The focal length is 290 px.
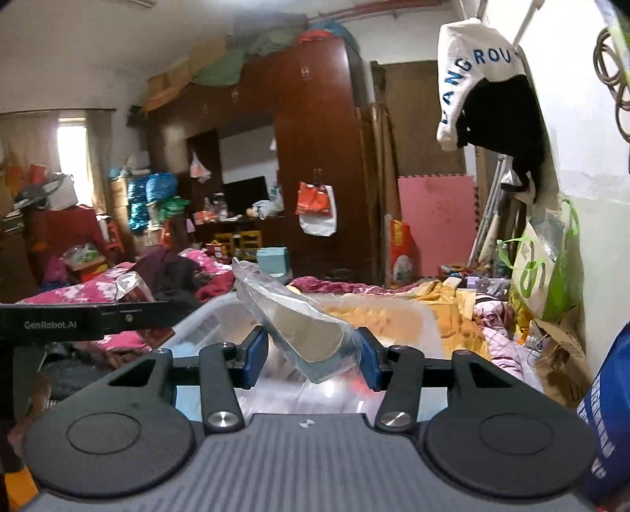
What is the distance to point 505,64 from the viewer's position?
840 millimetres

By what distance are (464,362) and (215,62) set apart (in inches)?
132.93

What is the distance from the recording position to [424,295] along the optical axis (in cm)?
116.4

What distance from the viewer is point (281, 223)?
8.920ft

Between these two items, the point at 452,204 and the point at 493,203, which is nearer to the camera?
the point at 493,203

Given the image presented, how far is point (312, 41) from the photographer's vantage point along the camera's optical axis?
2078 mm

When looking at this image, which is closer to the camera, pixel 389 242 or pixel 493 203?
pixel 493 203

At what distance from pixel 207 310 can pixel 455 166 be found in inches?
107.37

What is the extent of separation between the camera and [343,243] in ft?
8.30

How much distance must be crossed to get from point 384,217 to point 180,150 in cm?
238.9

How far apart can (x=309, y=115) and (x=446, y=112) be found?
5.395 feet

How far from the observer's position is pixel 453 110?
35.32 inches

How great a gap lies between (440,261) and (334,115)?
162.9cm

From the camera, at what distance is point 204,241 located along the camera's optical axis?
3131 mm

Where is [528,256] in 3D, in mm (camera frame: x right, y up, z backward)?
(704, 23, -769)

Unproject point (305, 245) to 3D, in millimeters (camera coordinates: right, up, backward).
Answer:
(-58, 158, -2680)

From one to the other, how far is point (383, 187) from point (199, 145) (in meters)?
2.14

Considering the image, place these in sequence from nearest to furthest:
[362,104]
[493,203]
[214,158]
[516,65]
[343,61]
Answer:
[516,65] → [493,203] → [343,61] → [362,104] → [214,158]

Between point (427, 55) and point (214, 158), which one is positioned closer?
point (427, 55)

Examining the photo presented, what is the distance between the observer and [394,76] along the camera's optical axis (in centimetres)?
237.9

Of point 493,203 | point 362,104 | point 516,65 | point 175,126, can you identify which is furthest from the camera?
point 175,126

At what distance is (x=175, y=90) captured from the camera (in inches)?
108.90

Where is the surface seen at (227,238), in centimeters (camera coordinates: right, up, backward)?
(-88.5, 25.5, -298.4)
